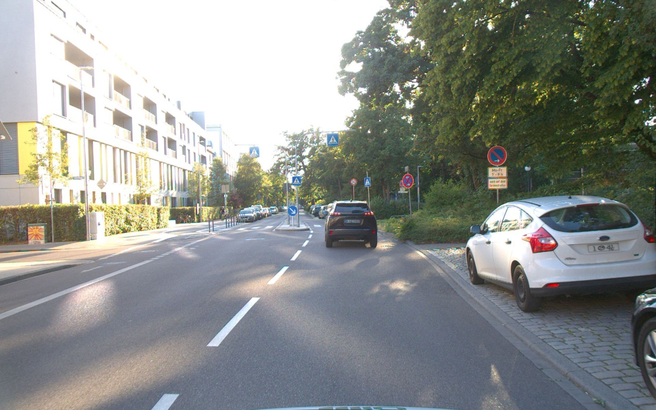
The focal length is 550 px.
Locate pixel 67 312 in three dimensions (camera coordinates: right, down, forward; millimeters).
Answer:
(-4018, 1594, 8332)

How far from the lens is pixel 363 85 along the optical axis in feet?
76.9

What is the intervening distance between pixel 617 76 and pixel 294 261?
8.35 metres

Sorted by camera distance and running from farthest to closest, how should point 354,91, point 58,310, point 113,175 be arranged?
point 113,175
point 354,91
point 58,310

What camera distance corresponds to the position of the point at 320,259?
48.7 feet

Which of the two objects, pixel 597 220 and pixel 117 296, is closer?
pixel 597 220

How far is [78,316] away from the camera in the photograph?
7.98 meters

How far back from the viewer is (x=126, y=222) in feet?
122

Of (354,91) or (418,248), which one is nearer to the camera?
(418,248)

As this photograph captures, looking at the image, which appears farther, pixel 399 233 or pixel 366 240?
pixel 399 233

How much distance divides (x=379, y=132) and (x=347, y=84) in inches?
1097

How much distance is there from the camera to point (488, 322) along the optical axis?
712cm

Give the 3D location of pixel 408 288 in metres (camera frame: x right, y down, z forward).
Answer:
(1.33, 1.48, 9.81)

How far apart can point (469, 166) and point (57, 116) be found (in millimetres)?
26162

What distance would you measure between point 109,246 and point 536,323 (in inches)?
847

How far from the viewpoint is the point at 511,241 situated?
8090 millimetres

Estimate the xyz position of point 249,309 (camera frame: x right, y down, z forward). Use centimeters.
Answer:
(-120, 146, 784)

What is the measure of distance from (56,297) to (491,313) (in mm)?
7638

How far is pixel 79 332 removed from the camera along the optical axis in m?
6.90

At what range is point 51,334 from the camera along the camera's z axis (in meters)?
6.92

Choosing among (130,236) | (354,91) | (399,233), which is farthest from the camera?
(130,236)

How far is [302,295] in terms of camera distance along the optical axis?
9116 mm

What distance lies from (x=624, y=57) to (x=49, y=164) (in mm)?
28530
